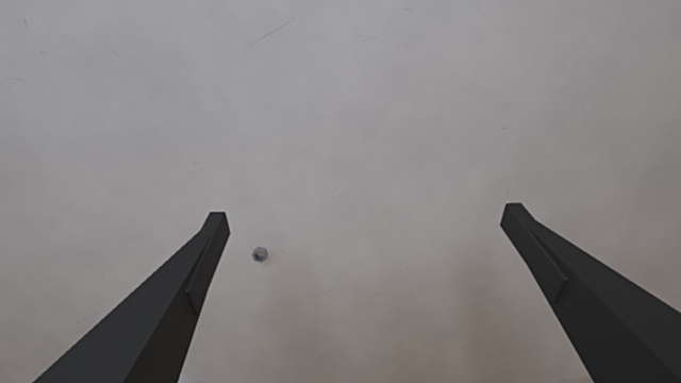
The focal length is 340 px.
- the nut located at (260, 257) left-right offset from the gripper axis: left by 6.5 cm
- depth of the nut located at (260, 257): 24.4 cm
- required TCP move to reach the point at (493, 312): right by 11.9 cm / down by 15.8 cm / forward by 8.3 cm
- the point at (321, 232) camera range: 23.7 cm
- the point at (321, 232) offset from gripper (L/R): left by 2.1 cm
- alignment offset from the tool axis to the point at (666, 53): right by 17.0 cm / up by 4.2 cm
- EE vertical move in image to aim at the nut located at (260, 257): down
